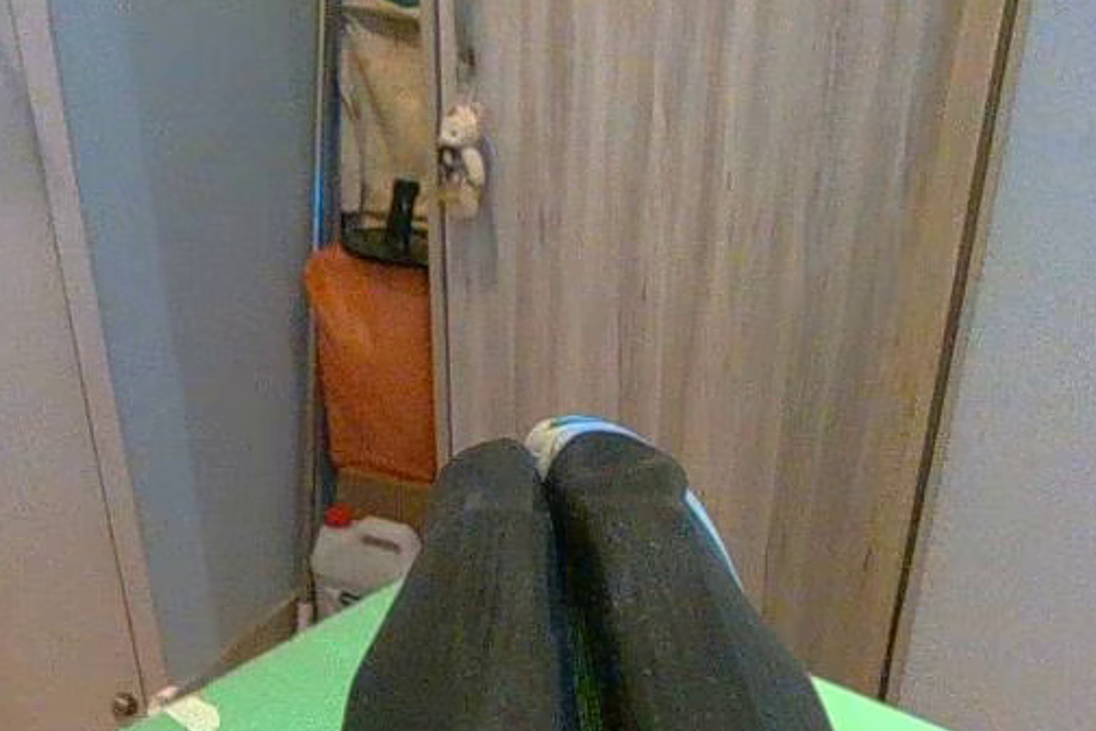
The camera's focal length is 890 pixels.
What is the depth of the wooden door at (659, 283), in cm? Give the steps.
Real size ~ 47.2 cm
Edges: (453, 283), (949, 283)
Size in pixels = 949 - 453 = 496 px
Distance = focal length * real size / size in pixels = 890 * 47.2 / 496 = 84.7 cm
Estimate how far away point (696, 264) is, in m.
0.831
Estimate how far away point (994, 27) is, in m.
0.589
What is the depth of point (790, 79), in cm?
74.5
